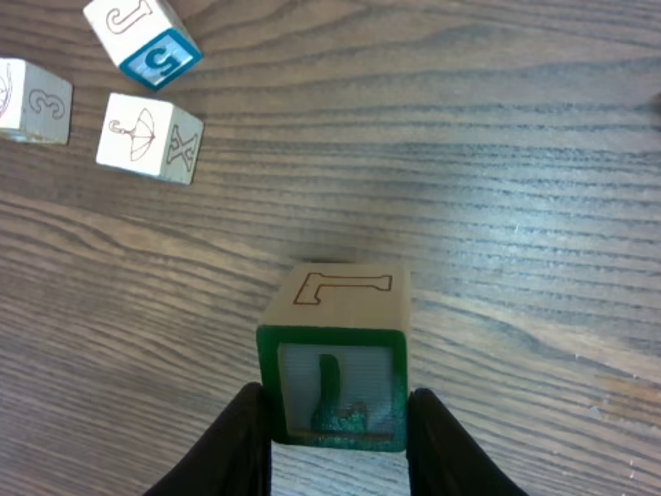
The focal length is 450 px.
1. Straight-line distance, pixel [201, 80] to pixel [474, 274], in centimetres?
15.5 cm
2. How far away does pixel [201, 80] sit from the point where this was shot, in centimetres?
21.4 cm
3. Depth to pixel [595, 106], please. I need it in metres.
0.183 m
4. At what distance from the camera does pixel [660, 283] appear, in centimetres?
17.7 cm
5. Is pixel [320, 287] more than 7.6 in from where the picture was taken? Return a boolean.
False
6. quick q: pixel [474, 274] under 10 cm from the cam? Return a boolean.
False
